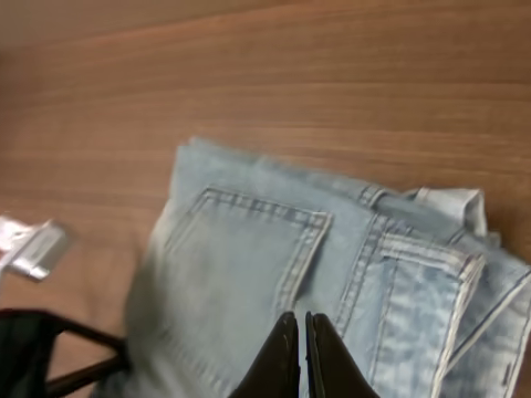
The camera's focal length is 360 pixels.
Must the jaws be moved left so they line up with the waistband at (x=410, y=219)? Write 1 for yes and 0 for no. 0
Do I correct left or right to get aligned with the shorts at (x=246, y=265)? Left, I think.
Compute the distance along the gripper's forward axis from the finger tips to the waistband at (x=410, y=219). 11.7 cm.
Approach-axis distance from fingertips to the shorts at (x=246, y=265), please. Around 14.7 cm to go.
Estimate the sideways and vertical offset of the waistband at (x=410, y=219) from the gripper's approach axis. It's 5.9 cm right and 2.9 cm down.
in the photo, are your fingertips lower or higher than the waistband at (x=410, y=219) In the photo, the fingertips appear lower than the waistband at (x=410, y=219).
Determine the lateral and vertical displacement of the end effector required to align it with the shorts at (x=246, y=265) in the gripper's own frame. Move 4.8 cm left and 8.4 cm down.
